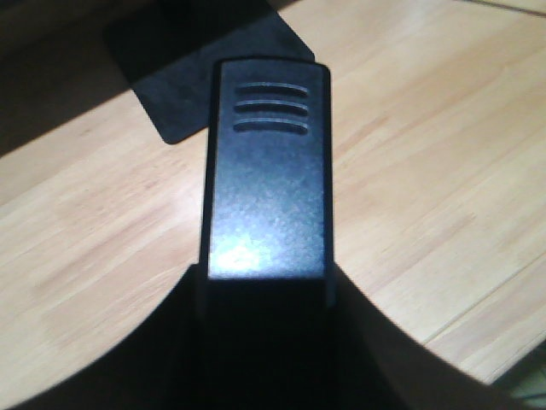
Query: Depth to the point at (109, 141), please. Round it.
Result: 16 in
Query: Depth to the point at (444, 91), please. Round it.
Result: 16 in
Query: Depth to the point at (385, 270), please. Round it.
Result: 13 in
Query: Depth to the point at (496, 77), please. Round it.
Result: 16 in
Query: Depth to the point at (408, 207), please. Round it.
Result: 14 in
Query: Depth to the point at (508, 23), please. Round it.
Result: 17 in
